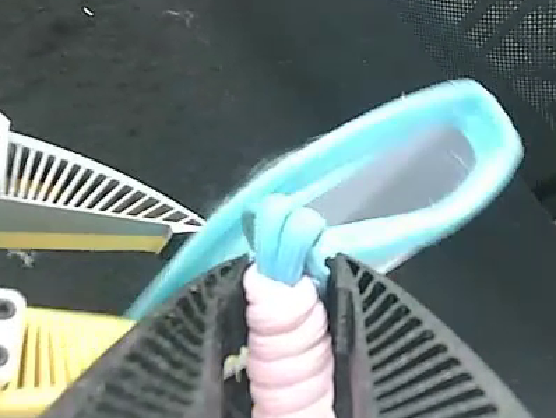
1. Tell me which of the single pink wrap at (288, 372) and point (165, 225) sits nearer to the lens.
single pink wrap at (288, 372)
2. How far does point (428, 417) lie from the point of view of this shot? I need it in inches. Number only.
3.5
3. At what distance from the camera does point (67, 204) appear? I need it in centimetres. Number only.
18.2
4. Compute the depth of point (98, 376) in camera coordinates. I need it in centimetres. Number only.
9.7
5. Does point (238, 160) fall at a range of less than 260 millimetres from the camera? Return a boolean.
False
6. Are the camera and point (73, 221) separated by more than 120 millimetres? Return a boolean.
True
